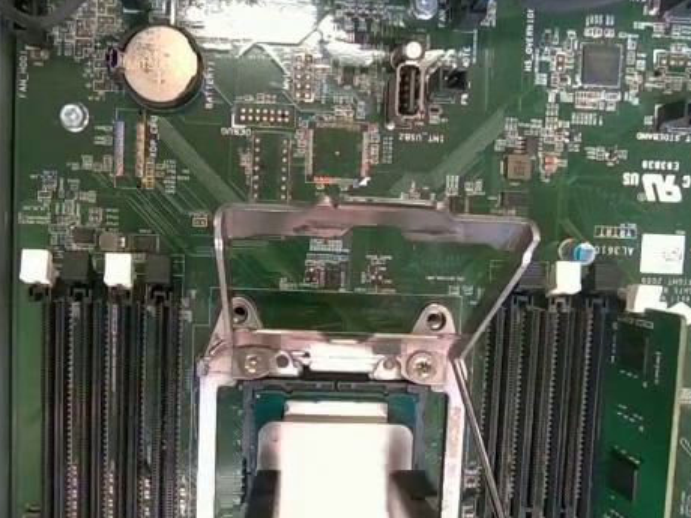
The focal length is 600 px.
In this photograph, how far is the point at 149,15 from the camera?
0.161 m

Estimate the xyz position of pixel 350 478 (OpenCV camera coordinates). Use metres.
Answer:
(0.001, 0.059, 0.160)

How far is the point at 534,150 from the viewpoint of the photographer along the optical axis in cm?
17.5

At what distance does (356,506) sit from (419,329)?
0.052m

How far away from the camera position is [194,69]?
0.158 m

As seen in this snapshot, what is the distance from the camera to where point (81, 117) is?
0.159 m

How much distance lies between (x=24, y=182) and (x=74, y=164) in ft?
0.048

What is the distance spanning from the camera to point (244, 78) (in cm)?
16.5

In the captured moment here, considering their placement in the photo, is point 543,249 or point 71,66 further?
point 543,249

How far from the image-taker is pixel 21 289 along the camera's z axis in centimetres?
15.8

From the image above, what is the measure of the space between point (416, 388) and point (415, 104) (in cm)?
7.8

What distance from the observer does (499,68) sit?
0.174 metres

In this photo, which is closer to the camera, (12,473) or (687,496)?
(12,473)

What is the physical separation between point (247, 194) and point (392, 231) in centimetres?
4.3

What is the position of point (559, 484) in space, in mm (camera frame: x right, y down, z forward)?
(63, 67, 178)

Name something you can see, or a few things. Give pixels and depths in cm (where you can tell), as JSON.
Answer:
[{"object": "thin lever wire", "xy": [479, 443]}, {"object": "cpu", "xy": [335, 460], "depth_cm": 15.9}]

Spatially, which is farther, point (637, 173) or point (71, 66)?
point (637, 173)

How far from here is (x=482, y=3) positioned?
0.157 meters
